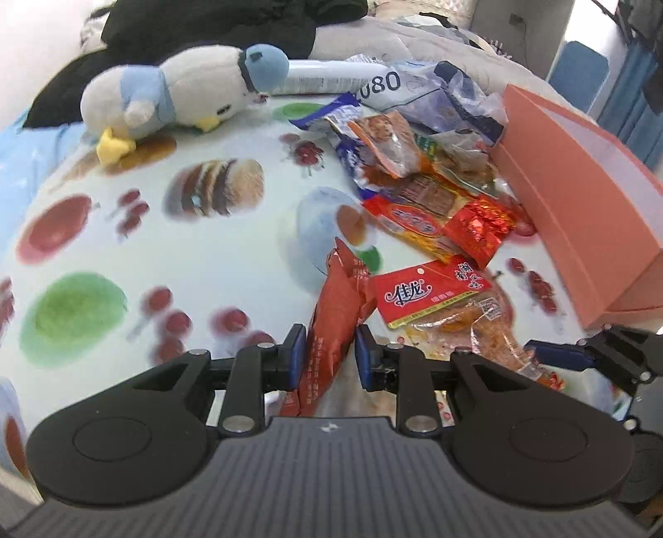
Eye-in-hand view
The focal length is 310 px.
Query: The point at (324,96) and the point at (489,268): which is further from the camera? Use a full sentence.
Result: Between the point at (324,96) and the point at (489,268), the more distant from the lens is the point at (324,96).
Query: Which sits further from the lens, the point at (136,88) or the point at (480,28)? Use a full sentence.
Result: Comparing the point at (480,28) with the point at (136,88), the object at greater depth is the point at (480,28).
Query: So how far away from us is the point at (381,109) in this picture? Use a full sentence.
Result: The distance from the camera to the point at (381,109) is 42.5 cm.
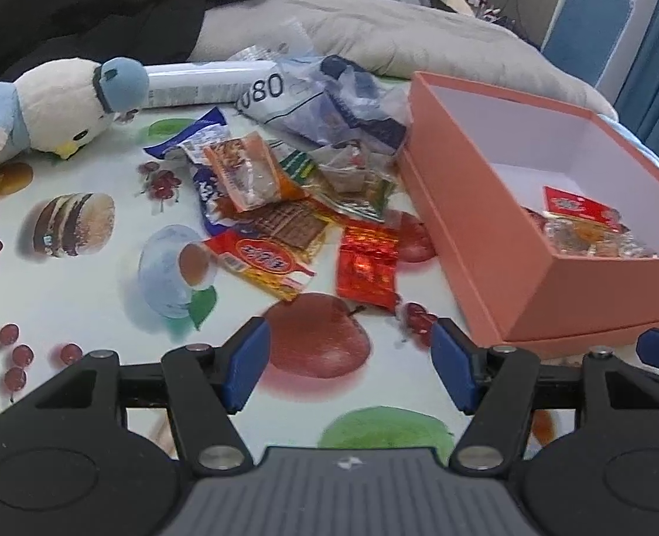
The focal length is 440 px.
Query: The point at (511,375) and the point at (366,325): which is further from the camera? Use a full sentence.
Result: Between the point at (511,375) and the point at (366,325), the more distant from the lens is the point at (366,325).
Query: Which sits further from the lens, the point at (345,88) or the point at (440,67)? Use a full sentence.
Result: Comparing the point at (440,67) with the point at (345,88), the object at greater depth is the point at (440,67).
Query: So how far away from us is the point at (318,82) in this picture? Use a full sentence.
Result: The distance from the camera to the point at (318,82) is 48.0 cm.
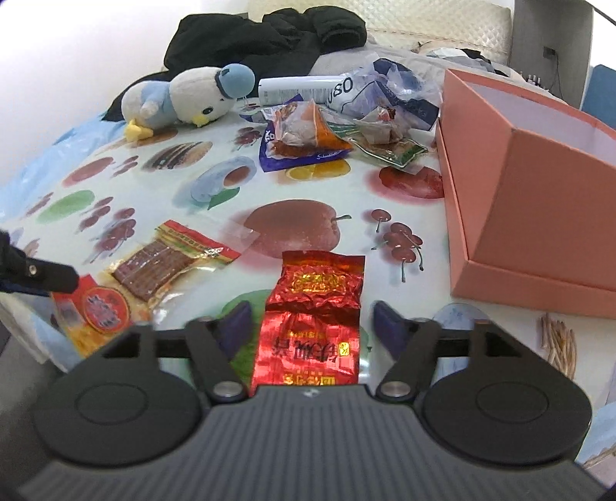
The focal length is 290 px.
Query: Which sits further from the lens, the point at (307,299) or the point at (328,364)? Use a full sentence.
Result: Comparing the point at (328,364) with the point at (307,299), the object at greater depth is the point at (307,299).
Query: So how far away from us is the point at (379,71) in this picture? Use a full sentence.
Result: The distance from the camera to the point at (379,71) is 38.3 cm.
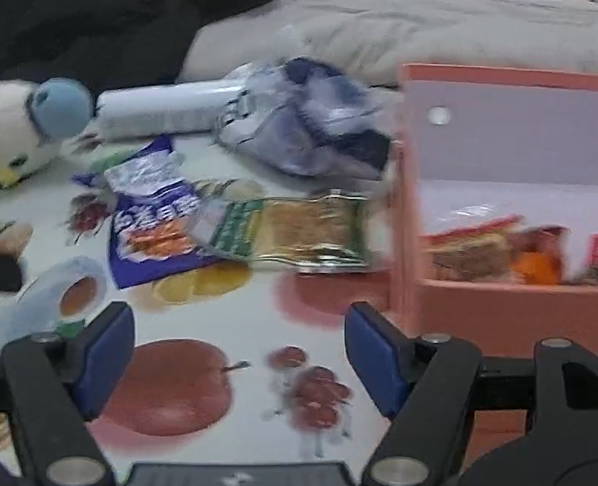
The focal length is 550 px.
Query: Which sits further from the lens, the point at (352,170) or the point at (146,423)? Use a full sentence.
Result: Comparing the point at (146,423) with the point at (352,170), the object at greater depth is the point at (352,170).
Query: So how far away from us is the point at (8,333) in this picture? Use a full sentence.
Result: The distance from the camera to the point at (8,333) is 34.7 cm.
